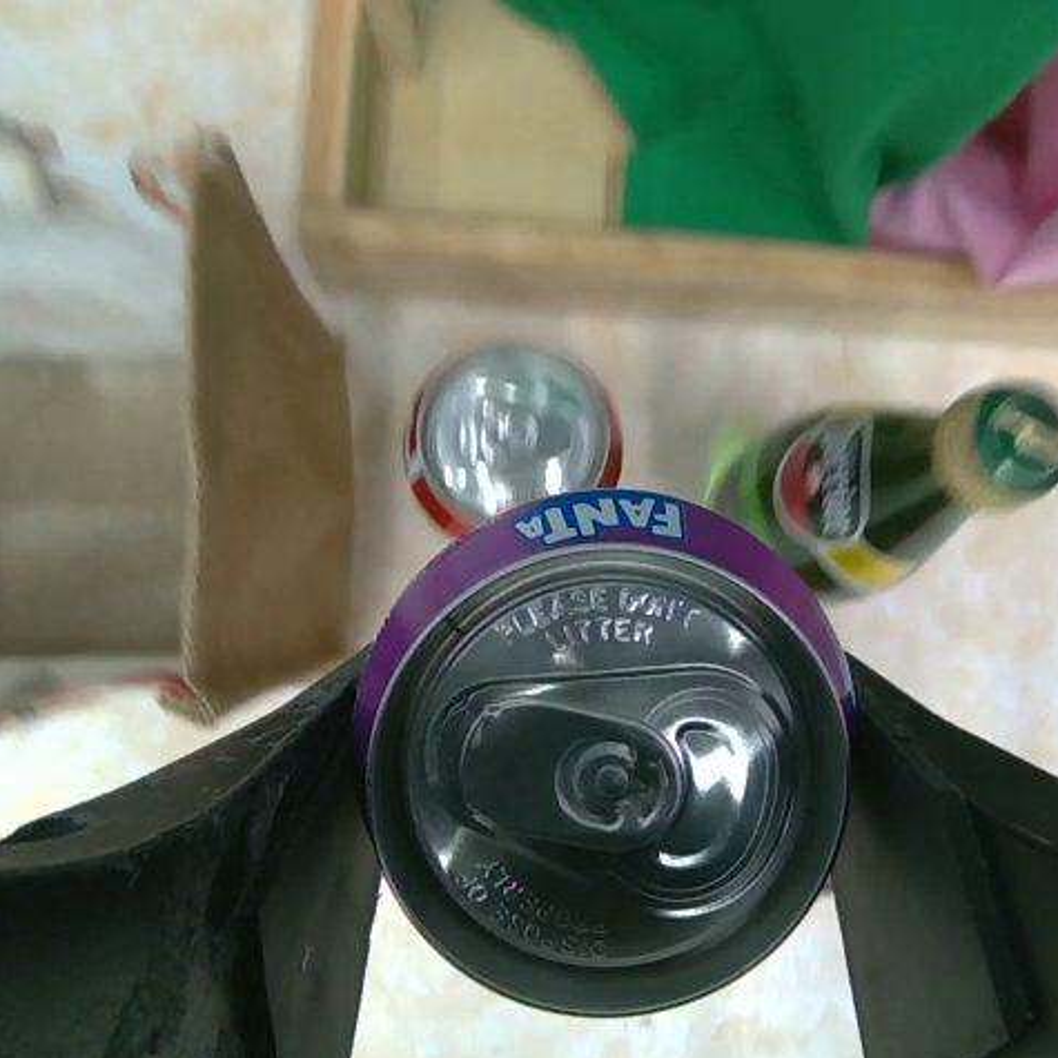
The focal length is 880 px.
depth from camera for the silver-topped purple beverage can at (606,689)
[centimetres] Around 10 centimetres.
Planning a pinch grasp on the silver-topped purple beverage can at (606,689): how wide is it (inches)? Around 2 inches.
